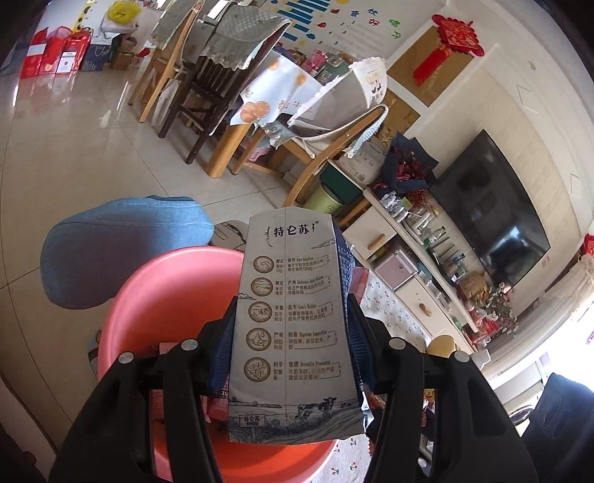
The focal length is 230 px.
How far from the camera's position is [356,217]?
4.807 feet

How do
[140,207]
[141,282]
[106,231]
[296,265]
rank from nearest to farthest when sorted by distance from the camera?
[296,265]
[141,282]
[106,231]
[140,207]

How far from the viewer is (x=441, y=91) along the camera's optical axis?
1133mm

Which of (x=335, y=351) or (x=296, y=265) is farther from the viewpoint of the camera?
(x=296, y=265)

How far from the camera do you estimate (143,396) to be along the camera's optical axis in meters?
0.053

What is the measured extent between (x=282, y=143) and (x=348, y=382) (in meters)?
1.308

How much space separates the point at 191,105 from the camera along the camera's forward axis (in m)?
1.213

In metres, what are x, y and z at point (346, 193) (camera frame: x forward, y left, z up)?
(1.473, -0.358, 0.328)

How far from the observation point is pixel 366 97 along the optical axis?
928 mm

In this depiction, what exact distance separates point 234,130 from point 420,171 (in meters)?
1.188

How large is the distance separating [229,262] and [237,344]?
0.138m

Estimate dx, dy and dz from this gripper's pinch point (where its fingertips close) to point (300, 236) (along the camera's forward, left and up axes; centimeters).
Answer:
(0.1, -0.5, 3.8)

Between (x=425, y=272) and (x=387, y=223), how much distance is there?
0.465 m

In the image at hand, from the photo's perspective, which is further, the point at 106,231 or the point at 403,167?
the point at 403,167

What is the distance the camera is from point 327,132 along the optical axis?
111.7cm

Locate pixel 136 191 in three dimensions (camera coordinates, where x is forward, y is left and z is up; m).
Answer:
(0.810, 0.692, 0.225)

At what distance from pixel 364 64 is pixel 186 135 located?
1222 millimetres

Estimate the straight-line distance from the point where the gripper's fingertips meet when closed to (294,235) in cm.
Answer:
3.9

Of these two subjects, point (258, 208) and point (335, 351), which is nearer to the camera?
point (335, 351)

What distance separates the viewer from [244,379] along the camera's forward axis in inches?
3.11

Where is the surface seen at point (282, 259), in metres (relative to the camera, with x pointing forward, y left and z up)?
(0.122, 0.006, -0.009)

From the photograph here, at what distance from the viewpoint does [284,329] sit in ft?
0.312

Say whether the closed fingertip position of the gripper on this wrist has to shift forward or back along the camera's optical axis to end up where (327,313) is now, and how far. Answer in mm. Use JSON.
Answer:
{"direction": "back", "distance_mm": 33}

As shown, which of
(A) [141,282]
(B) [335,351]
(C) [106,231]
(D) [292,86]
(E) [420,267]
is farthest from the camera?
(E) [420,267]

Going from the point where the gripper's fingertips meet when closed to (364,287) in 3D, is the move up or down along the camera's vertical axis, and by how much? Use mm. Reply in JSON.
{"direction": "down", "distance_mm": 61}

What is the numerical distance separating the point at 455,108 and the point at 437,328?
5.466ft

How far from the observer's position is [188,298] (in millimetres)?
213
